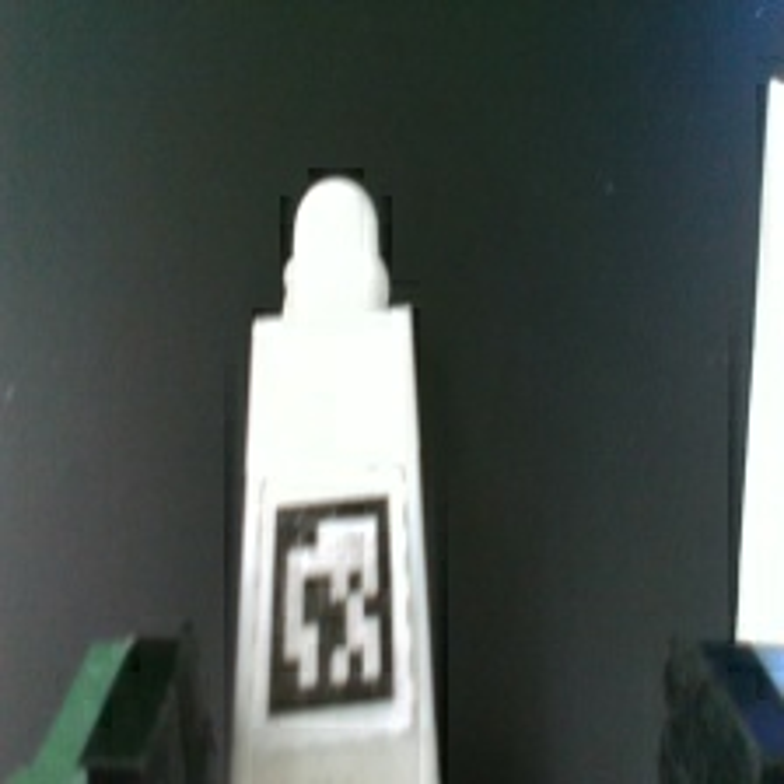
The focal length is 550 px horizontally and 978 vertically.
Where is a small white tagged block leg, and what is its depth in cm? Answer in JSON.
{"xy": [337, 680], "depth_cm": 8.6}
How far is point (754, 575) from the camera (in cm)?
12.7
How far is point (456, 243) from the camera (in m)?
0.155
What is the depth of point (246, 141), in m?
0.166
